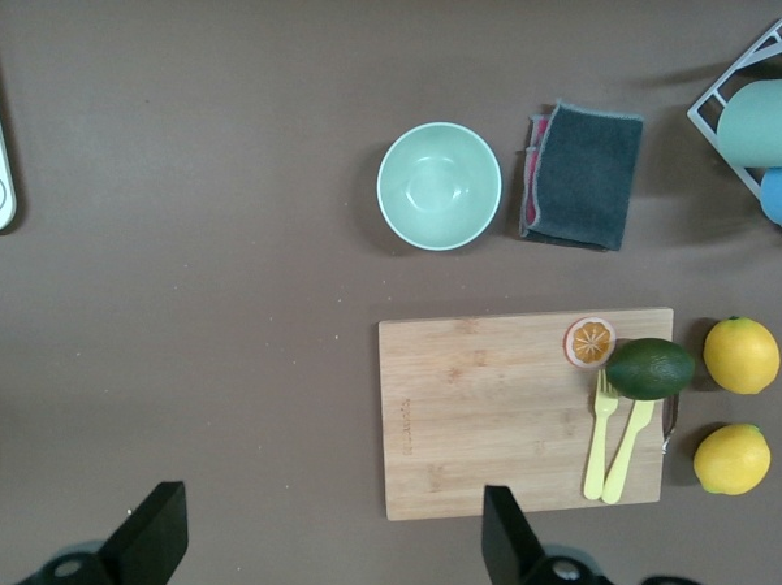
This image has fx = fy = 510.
[request] How far should the end effector advance along its axis to be level with the cutting board located at <487, 403>?
A: 1517 millimeters B: 771 millimeters C: 392 millimeters
[reply] C
[request] Could you work out how far sideways the hand needs to shift to line up with the cutting board located at <487, 403>?
A: 143 millimeters left B: 143 millimeters right
[reply] B
